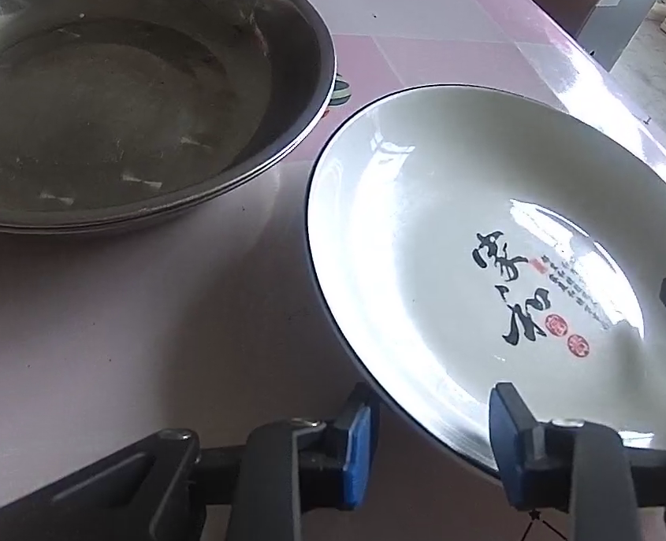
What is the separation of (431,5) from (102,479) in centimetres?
35.8

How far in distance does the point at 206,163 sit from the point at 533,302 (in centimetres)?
13.2

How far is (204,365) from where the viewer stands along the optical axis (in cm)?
17.4

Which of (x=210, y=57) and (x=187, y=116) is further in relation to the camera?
(x=210, y=57)

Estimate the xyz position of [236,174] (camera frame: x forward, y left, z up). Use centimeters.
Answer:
(17.0, 2.9, 2.8)

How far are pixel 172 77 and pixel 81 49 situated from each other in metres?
0.05

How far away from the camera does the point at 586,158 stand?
9.08 inches

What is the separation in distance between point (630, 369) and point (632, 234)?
0.06 metres

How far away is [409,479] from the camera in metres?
0.17

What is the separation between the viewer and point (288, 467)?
0.284 ft

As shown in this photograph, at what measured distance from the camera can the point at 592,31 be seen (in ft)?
2.97

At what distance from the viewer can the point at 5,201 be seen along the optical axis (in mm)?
187

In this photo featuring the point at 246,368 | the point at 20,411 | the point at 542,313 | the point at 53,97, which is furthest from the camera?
the point at 53,97

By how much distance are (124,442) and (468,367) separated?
0.10m

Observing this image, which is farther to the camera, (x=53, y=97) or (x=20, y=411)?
(x=53, y=97)

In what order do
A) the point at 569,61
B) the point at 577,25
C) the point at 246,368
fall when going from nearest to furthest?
the point at 246,368 < the point at 569,61 < the point at 577,25

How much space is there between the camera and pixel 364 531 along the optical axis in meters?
0.15

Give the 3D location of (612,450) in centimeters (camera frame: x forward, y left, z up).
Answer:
(8.5, -4.4, -3.0)

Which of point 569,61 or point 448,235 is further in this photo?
point 569,61

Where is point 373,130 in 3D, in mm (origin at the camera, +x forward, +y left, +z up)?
(206, -14, 50)

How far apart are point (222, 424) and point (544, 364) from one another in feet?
0.34

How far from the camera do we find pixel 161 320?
0.18 m

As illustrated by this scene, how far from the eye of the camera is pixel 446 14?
35.4cm
